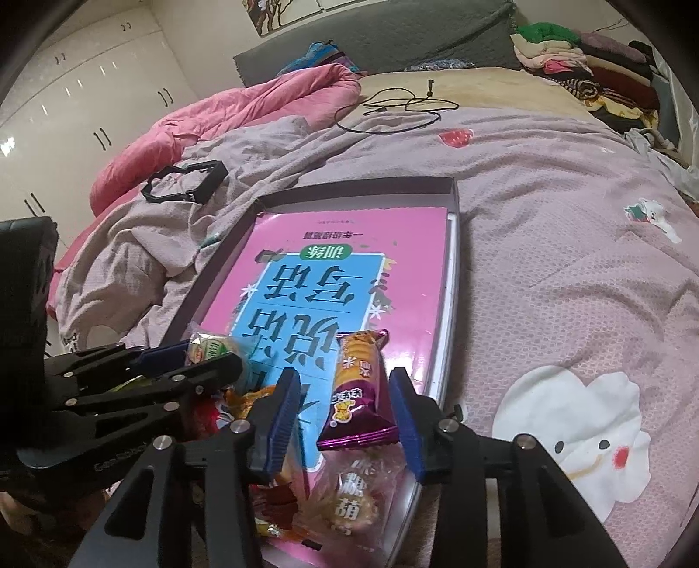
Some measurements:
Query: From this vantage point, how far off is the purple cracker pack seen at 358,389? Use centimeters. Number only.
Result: 12.0
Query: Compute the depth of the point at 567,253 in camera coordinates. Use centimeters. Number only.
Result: 15.5
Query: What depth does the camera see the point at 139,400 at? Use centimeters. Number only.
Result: 8.8
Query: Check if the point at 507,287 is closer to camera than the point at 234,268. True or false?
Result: true
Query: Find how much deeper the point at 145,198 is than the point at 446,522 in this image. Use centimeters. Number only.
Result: 29.0
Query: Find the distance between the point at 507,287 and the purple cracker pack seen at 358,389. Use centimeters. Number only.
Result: 12.5
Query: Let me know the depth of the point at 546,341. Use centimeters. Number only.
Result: 12.7
